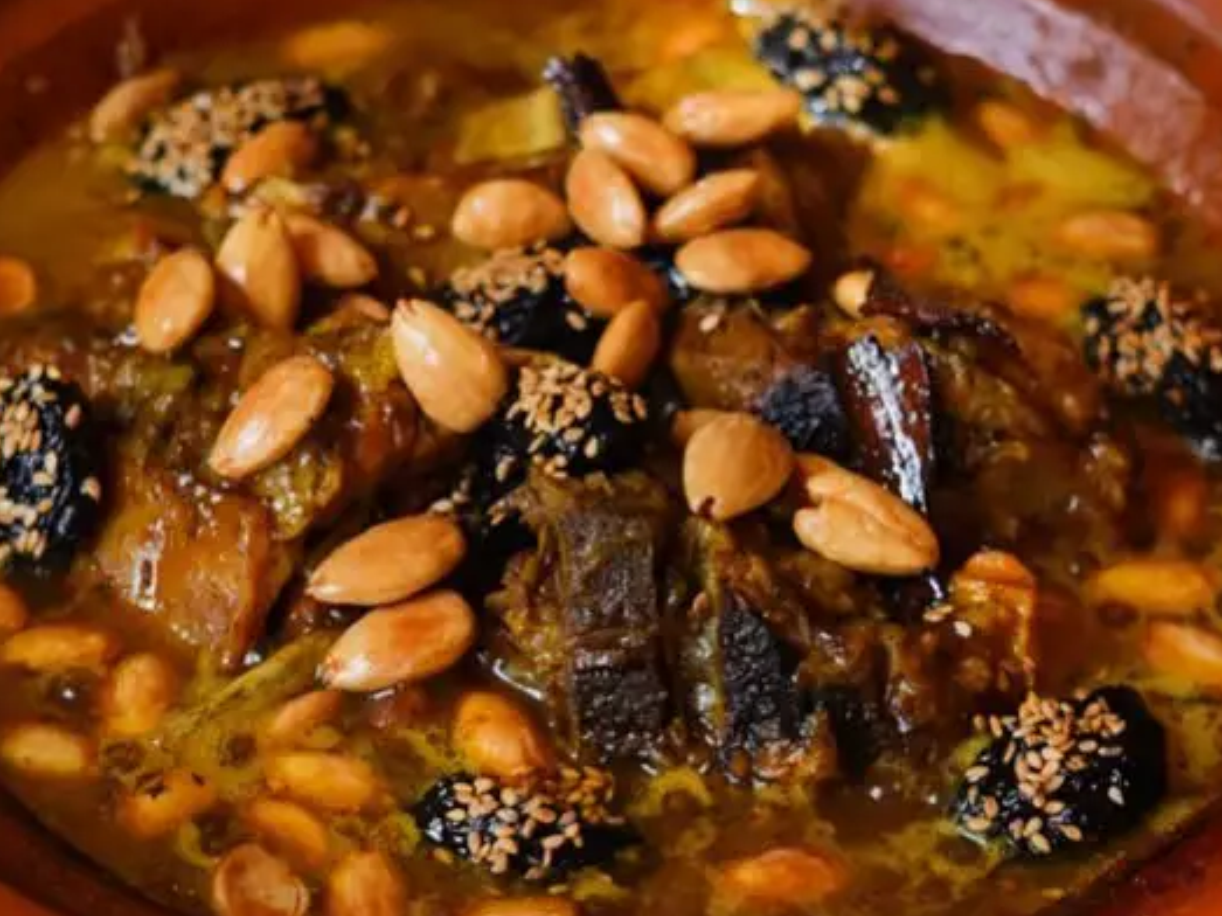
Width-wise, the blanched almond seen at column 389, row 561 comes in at 1.1 centimetres.
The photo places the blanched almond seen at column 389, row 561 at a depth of 54.0 centimetres.
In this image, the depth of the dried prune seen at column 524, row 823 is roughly 51.6 centimetres.
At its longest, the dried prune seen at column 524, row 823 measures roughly 2.8 centimetres.
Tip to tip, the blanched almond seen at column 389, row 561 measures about 2.2 centimetres.
